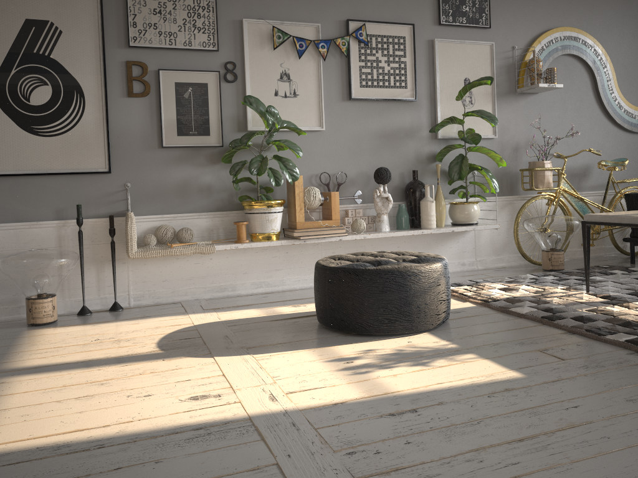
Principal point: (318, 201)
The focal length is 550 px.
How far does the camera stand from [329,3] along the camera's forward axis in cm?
414

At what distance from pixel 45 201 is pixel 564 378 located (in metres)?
3.09

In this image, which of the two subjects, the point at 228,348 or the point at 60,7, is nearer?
the point at 228,348

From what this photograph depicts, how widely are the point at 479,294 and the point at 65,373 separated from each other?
7.83ft

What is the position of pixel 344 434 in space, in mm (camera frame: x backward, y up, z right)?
(-1649, -697, 77)

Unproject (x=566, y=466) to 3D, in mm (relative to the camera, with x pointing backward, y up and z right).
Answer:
(-1411, -679, 634)

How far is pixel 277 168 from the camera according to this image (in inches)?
158

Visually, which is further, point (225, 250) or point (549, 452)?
point (225, 250)

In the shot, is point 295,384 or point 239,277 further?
point 239,277

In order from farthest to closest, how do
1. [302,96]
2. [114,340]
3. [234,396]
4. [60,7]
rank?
[302,96] > [60,7] > [114,340] > [234,396]

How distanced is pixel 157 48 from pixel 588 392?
3.18 meters

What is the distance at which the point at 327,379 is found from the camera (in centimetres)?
212

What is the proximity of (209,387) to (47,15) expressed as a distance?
2.66m

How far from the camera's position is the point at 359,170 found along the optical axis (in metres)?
4.24

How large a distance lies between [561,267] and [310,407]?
3126 mm

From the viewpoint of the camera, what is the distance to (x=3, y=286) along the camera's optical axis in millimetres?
3414

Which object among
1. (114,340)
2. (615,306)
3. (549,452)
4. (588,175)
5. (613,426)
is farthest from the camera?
(588,175)

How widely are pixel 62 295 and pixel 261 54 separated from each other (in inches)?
83.0

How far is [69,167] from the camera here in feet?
11.5

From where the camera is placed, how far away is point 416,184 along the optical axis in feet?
13.9

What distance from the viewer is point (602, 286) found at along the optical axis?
3.57 m

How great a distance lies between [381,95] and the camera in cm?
427

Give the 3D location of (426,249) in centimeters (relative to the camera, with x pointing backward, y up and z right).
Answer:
(-445, -39, 87)
